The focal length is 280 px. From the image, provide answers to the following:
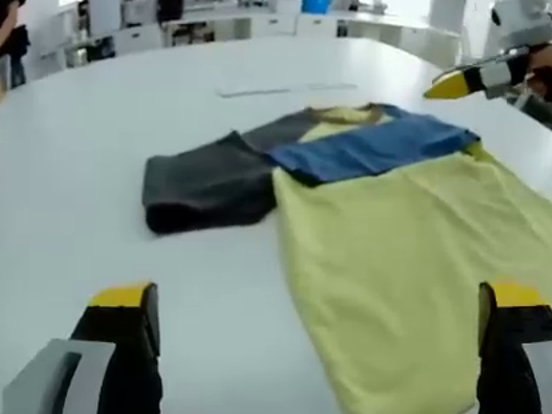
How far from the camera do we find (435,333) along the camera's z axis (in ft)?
0.56

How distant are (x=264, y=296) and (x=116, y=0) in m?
2.42

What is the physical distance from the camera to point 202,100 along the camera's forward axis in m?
0.48

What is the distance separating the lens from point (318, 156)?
0.33 meters

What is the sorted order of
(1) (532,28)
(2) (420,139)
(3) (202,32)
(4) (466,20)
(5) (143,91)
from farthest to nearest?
1. (3) (202,32)
2. (4) (466,20)
3. (5) (143,91)
4. (2) (420,139)
5. (1) (532,28)

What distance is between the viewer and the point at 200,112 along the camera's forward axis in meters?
0.45

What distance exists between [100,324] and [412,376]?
0.18 meters

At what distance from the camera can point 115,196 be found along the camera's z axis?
286 millimetres

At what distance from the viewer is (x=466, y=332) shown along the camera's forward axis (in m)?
0.17

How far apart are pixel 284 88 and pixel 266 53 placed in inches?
12.60

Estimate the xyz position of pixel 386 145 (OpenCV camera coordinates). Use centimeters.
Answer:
(14.6, -8.0, 35.1)

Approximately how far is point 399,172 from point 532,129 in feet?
1.58

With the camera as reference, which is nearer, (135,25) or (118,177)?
(118,177)

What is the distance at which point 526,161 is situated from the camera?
1.096ft

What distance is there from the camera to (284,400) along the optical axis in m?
0.15

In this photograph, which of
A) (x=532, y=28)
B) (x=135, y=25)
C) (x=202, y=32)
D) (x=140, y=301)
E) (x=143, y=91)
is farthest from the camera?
(x=202, y=32)

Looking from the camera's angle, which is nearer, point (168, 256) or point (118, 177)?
point (168, 256)

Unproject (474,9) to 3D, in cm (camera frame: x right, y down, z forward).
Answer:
(282.9, -282.2, 260.8)

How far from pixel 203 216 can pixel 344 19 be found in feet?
8.69

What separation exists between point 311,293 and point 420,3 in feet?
18.70

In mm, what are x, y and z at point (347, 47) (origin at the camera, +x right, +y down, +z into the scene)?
(245, -570, 875)

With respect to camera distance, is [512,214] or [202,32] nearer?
[512,214]

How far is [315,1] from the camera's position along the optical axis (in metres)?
2.09
